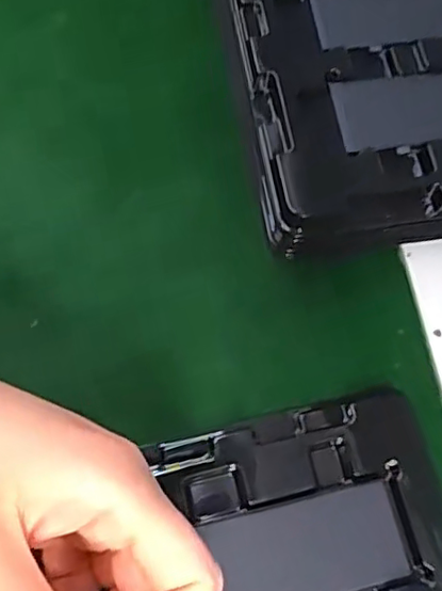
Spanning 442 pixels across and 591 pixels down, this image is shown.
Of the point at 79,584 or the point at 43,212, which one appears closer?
the point at 79,584

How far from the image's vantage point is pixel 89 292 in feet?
1.00

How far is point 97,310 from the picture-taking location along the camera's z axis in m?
0.30

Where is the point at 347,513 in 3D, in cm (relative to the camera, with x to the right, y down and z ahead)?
(5.2, 8.9, 26.4)

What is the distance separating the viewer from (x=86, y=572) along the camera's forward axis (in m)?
0.23

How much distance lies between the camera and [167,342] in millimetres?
294

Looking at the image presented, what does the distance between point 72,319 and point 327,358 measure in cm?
11.9

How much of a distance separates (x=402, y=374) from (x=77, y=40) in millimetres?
248

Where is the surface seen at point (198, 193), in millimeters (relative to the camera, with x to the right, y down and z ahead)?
(-11, -52, 322)

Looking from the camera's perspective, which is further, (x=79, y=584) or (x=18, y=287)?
(x=18, y=287)

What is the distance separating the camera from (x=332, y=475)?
0.882ft

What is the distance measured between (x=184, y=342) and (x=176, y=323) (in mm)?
10

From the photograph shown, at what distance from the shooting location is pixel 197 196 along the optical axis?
32.2 cm

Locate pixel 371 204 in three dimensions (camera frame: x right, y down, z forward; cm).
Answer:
(6.5, -4.0, 27.4)

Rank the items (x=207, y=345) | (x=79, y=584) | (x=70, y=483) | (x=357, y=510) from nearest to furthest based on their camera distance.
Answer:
(x=70, y=483) < (x=79, y=584) < (x=357, y=510) < (x=207, y=345)

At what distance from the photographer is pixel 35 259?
1.019ft

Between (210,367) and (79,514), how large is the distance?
115 mm

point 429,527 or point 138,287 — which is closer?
point 429,527

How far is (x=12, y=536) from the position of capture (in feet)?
0.59

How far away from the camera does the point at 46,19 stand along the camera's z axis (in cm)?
36.0

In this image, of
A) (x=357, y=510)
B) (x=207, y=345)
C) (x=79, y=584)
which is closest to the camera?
(x=79, y=584)

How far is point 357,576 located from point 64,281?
0.18 m

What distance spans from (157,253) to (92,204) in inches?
1.71
